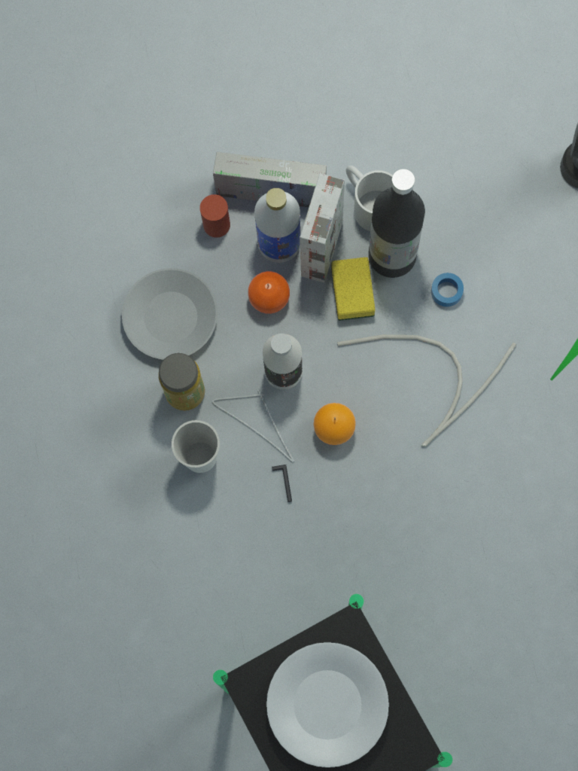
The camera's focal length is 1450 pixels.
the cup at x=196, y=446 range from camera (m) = 2.21
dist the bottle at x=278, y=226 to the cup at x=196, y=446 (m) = 0.36
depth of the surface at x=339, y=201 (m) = 2.15
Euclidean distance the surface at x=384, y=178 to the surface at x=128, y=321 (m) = 0.46
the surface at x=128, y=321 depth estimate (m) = 2.24
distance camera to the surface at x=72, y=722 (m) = 2.11
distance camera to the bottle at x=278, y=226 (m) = 2.15
